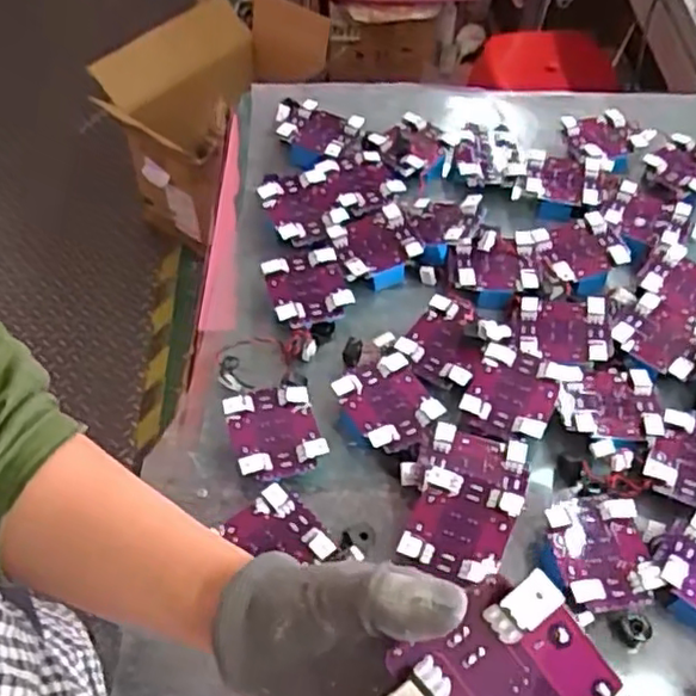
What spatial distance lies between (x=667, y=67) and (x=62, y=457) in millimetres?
1326

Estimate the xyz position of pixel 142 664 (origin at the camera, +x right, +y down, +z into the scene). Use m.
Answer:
(-0.166, 0.255, 0.565)

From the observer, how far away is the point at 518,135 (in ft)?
3.339

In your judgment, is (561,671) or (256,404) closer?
(561,671)

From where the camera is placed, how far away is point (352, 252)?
0.834 m

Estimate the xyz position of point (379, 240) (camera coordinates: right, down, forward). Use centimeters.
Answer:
(3.4, -11.8, 85.4)

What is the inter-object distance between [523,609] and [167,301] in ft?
5.438

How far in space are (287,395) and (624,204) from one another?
48.6cm

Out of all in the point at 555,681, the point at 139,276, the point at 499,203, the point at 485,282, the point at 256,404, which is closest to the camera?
the point at 555,681

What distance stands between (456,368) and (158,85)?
1.559m

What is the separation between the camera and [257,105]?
1023 millimetres

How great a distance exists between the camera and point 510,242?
0.853 m

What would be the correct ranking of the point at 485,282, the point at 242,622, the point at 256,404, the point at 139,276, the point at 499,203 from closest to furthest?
the point at 242,622 → the point at 256,404 → the point at 485,282 → the point at 499,203 → the point at 139,276

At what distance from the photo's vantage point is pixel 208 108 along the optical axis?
6.290 feet

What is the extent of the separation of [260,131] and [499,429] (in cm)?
53.0

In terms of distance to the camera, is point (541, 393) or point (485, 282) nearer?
point (541, 393)

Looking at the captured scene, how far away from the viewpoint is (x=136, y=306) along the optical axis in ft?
6.012

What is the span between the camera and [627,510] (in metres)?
0.639

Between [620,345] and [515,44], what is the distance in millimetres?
1266

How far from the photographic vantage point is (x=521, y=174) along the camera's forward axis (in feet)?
3.077

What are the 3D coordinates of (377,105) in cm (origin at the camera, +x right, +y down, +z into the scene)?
(4.0, -33.2, 108.0)

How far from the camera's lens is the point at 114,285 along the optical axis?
6.179ft

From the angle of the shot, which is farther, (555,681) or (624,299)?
(624,299)
